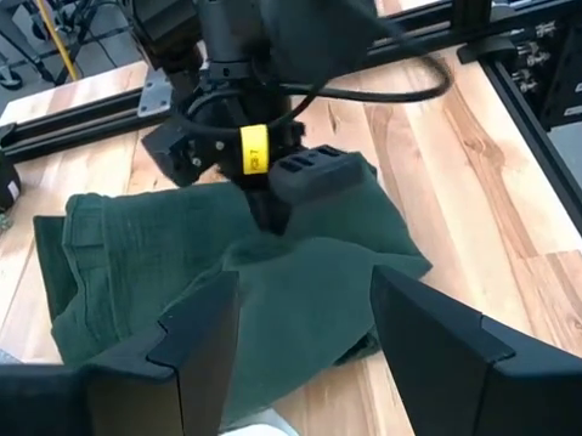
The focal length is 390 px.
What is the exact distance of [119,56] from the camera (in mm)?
2308

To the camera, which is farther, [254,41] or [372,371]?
[372,371]

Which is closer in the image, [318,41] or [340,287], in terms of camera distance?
[318,41]

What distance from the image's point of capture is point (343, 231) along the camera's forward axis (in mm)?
352

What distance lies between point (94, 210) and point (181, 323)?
0.325m

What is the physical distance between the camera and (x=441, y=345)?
0.072m

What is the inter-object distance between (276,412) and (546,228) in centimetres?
27.3

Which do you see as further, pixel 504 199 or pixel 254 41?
pixel 504 199

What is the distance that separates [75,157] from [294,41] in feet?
1.597

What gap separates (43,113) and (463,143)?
2.107ft

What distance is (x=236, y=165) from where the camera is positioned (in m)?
0.269

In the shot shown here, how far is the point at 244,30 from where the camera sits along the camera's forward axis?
0.236 m

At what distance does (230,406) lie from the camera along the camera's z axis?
0.281 m

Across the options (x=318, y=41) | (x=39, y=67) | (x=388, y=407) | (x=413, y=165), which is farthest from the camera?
(x=39, y=67)

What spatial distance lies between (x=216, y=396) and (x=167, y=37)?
0.445 metres

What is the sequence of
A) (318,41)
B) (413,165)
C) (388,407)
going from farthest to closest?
(413,165) → (388,407) → (318,41)

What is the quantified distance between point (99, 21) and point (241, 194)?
296.2 cm

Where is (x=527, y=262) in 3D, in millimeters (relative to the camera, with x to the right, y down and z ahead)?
(195, 37, 331)

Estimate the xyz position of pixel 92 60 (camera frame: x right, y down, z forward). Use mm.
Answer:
(-1232, -982, 2382)

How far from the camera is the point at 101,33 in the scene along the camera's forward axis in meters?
2.583

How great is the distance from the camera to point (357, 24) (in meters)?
0.203

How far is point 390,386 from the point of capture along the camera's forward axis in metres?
0.302

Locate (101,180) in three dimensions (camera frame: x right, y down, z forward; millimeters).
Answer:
(-260, -52, 526)
